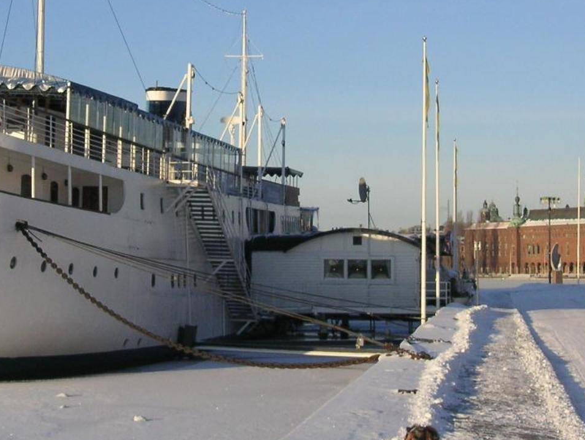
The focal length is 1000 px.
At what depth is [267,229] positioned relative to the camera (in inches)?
1662

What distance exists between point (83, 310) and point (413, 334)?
299 inches

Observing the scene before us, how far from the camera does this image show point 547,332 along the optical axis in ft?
96.6

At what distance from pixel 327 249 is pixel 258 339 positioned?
13.2 ft

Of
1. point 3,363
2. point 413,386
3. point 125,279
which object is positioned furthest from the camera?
point 125,279

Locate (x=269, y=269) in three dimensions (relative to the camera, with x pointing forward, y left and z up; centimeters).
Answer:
(3679, 87, -177)

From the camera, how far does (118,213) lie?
24556 millimetres

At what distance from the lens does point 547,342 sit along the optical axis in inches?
1015

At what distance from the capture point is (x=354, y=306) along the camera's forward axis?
36.3 metres

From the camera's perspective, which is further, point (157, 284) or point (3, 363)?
point (157, 284)

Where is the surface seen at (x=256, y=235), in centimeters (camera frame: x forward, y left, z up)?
(3998, 143, -60)

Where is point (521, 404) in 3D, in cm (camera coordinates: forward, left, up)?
(1425, -314, -252)

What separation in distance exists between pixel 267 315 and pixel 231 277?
492cm

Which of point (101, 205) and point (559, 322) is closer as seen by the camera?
point (101, 205)

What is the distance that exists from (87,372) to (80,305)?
7.12 ft

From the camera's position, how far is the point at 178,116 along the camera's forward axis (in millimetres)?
35140

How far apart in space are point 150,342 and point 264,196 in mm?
16805

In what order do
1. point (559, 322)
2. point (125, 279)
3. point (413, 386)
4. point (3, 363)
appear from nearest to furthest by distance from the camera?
point (413, 386)
point (3, 363)
point (125, 279)
point (559, 322)

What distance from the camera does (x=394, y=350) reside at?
22.0 metres

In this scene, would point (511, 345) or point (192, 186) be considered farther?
point (192, 186)

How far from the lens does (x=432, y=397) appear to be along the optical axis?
1389 cm

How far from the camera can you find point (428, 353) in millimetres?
18958

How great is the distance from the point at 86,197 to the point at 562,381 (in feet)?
42.8
